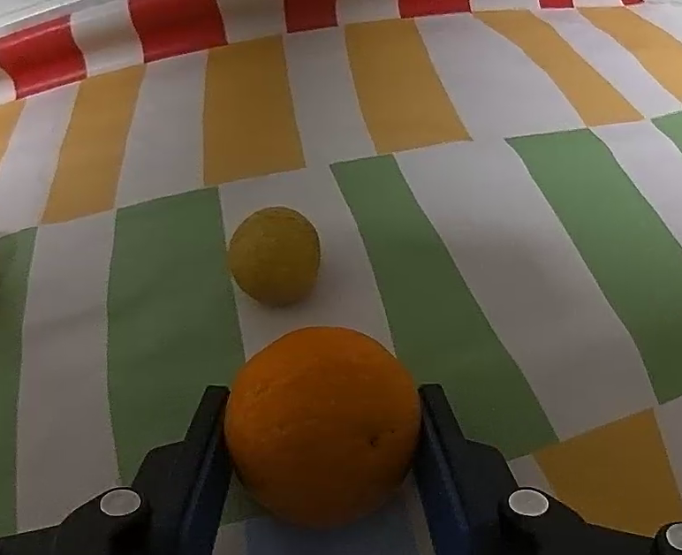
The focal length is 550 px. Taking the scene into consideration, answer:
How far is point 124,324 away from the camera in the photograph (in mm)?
152

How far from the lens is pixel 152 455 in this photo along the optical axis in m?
0.088

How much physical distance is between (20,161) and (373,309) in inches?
6.77

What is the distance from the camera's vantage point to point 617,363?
13.5 cm

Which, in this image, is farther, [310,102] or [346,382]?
[310,102]

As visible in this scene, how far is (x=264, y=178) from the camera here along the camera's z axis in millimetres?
188

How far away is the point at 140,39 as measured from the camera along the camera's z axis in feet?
0.780

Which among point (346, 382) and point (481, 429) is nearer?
point (346, 382)

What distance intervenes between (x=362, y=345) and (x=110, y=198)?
0.131 metres

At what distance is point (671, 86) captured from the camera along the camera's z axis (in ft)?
0.702

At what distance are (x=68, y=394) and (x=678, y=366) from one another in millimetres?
172

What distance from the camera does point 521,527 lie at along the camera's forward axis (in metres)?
0.068

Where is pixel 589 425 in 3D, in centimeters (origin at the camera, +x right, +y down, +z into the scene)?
(6.3, 3.8, 12.5)

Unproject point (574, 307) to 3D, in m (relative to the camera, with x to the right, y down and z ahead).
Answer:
(0.067, 0.009, 0.147)

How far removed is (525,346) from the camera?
0.141m

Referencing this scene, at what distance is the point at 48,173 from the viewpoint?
0.200 m

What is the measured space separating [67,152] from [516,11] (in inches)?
9.53

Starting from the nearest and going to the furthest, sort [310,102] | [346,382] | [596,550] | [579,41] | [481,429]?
[596,550] < [346,382] < [481,429] < [310,102] < [579,41]

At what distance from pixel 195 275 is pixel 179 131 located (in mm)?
78

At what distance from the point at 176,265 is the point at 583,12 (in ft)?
0.864

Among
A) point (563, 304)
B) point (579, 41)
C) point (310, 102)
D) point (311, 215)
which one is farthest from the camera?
point (579, 41)

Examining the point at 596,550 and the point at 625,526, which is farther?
the point at 625,526

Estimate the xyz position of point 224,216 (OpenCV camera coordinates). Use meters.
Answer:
(-0.039, -0.020, 0.178)
